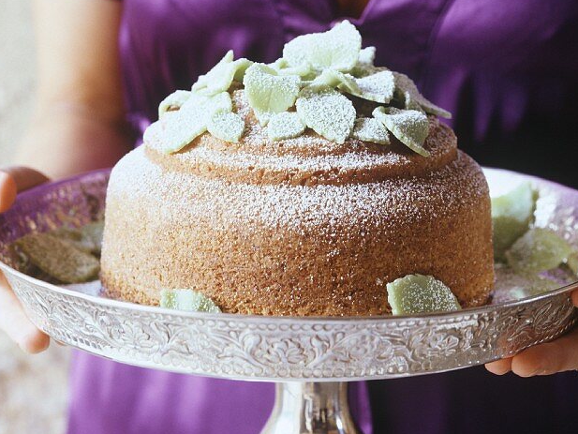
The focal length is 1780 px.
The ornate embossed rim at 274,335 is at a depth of 756 mm.
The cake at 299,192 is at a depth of 837 mm.
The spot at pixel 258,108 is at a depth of 847 mm.
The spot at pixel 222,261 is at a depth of 840 mm.
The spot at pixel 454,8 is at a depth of 1040 mm.
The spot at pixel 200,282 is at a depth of 843 mm.
